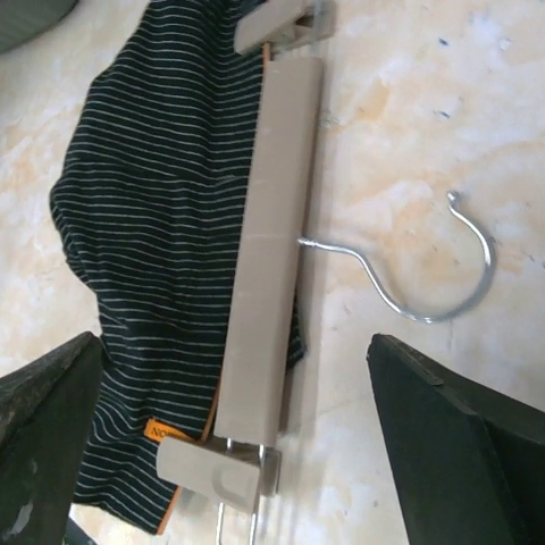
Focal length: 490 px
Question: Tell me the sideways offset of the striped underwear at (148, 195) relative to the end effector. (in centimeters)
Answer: left: 5.4 cm

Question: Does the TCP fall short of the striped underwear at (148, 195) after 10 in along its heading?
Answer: no

